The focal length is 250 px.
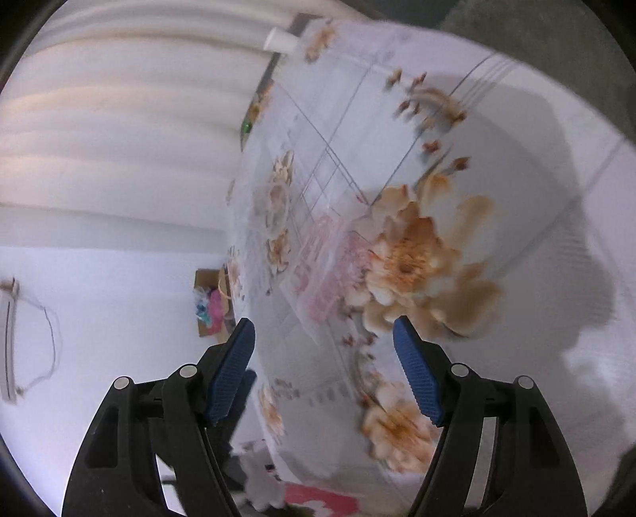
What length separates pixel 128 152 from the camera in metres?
0.673

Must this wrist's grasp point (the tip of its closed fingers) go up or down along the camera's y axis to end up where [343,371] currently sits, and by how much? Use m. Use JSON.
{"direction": "down", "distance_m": 0.055}

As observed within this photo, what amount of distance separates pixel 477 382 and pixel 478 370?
45 millimetres

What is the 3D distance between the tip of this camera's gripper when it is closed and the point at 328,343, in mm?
88

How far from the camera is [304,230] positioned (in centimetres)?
25.0

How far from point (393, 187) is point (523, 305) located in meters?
0.106

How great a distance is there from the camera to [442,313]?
0.119 metres

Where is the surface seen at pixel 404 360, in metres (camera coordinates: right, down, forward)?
(0.034, 0.042, 0.095)

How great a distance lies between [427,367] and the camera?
0.076 metres

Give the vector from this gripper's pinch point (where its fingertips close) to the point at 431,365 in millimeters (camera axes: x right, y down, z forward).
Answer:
(37, 1, -53)

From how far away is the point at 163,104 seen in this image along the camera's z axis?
2.001ft

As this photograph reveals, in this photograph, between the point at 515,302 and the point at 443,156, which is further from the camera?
the point at 443,156

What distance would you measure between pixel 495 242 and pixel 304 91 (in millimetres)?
295

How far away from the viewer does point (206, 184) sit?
0.939 m

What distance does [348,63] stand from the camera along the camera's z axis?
0.189 m

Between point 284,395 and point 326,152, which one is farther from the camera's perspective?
point 284,395

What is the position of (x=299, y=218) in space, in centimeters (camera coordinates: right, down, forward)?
(-2.8, -4.7, 26.1)

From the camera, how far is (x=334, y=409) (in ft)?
0.648

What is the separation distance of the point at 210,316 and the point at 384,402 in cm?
146.2

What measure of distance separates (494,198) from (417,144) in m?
0.061

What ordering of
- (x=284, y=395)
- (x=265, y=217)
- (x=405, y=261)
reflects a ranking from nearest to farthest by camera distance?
(x=405, y=261)
(x=284, y=395)
(x=265, y=217)

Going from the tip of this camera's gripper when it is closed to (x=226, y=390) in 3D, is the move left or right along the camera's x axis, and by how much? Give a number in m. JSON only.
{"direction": "left", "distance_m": 0.036}

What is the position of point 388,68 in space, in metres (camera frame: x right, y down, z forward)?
(0.051, -0.154, 0.146)

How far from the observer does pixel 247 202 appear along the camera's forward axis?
1.434 feet

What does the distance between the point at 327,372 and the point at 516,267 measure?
0.178 meters

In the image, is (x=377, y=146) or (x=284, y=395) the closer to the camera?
(x=377, y=146)

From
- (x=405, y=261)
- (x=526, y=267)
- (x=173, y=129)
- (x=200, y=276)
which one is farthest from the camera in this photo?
(x=200, y=276)
